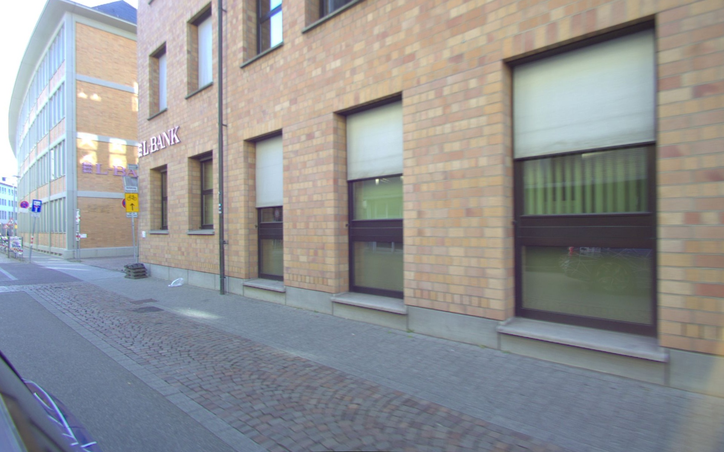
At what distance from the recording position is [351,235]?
268 inches

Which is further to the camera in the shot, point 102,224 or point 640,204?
point 102,224

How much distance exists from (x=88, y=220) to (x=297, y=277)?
66.5 feet

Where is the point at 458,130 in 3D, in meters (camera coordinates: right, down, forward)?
(1.36, -1.23, 5.02)

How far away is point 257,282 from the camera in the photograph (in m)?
8.50

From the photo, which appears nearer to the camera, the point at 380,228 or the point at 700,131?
the point at 700,131

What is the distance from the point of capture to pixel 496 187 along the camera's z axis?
15.2 feet

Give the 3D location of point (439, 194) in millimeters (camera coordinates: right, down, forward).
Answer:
(1137, -409, 5176)

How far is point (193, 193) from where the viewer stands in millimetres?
10782

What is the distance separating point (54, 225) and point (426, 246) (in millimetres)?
27803

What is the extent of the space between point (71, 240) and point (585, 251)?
2487 cm

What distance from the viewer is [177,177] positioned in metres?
11.1

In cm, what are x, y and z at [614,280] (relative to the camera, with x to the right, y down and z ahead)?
(295, 62, 431)

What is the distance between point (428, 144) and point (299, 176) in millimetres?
2873

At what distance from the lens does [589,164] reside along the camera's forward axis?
4338 mm

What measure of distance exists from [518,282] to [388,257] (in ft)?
7.36

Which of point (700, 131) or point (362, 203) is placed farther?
point (362, 203)

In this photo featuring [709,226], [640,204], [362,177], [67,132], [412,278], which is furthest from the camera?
[67,132]

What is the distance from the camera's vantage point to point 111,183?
22.5m

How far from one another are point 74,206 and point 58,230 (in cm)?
369

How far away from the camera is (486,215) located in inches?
186

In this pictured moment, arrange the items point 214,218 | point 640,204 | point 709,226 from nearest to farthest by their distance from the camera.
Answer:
point 709,226
point 640,204
point 214,218

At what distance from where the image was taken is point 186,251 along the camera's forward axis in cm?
1070
